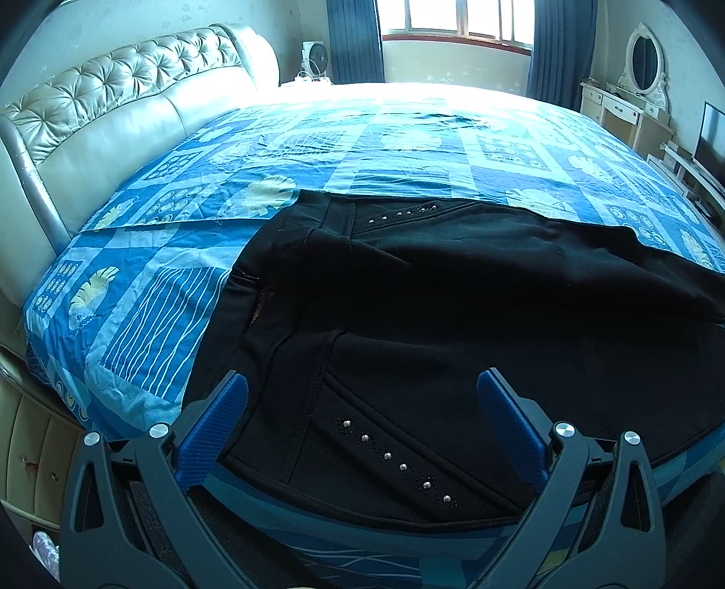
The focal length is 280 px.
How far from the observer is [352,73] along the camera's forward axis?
2.234 metres

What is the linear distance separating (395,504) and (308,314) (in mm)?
157

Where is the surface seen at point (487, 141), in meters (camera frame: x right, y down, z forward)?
(0.282, -0.339, 0.514)

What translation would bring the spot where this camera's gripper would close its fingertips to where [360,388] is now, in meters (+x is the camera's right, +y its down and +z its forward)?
(-0.001, 0.029, 0.046)

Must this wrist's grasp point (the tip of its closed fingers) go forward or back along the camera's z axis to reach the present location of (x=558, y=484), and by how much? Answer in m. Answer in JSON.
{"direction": "back", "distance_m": 0.089}

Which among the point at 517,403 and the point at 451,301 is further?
the point at 451,301

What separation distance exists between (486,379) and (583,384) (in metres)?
0.147

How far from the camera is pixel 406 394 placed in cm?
17.2

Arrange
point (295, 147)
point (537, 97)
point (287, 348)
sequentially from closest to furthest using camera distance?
point (287, 348) → point (295, 147) → point (537, 97)

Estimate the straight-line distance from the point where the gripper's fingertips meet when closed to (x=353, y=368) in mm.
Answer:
58

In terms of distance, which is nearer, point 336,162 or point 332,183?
point 332,183

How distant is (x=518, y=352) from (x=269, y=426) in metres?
0.188

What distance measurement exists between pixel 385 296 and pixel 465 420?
0.114 meters

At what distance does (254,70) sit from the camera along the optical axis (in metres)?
1.076

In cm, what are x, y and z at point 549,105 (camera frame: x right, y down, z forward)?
(101.8, -101.5, 99.8)

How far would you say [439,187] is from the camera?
36.7 cm

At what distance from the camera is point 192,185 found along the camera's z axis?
48.4cm

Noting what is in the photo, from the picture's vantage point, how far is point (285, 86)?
4.718 feet

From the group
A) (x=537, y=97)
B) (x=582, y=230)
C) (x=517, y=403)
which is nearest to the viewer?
(x=517, y=403)

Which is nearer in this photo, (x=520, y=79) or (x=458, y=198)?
(x=458, y=198)

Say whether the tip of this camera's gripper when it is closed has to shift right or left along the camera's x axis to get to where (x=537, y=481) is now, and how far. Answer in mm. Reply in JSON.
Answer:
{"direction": "right", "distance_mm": 50}

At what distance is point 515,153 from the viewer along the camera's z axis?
18.61 inches

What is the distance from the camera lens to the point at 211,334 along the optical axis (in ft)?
0.667

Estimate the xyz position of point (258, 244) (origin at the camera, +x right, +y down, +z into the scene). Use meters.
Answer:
(-0.102, -0.046, 0.257)

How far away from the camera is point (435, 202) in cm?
31.8

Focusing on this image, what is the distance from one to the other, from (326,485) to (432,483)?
0.208 feet

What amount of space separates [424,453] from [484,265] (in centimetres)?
14.9
